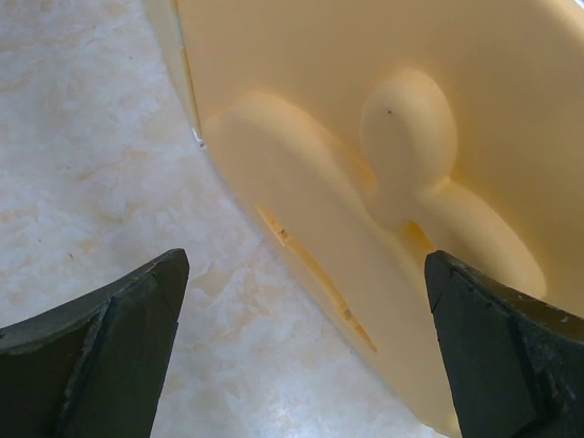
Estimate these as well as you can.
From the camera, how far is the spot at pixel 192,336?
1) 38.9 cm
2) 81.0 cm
1
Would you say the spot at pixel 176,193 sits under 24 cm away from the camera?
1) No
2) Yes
1
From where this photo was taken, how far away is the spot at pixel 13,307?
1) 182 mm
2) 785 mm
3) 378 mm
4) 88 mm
3
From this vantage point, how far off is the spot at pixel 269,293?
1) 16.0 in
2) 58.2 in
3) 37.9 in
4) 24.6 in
1
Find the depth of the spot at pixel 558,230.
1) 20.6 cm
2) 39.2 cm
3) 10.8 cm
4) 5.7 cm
3
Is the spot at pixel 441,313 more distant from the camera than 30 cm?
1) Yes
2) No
2
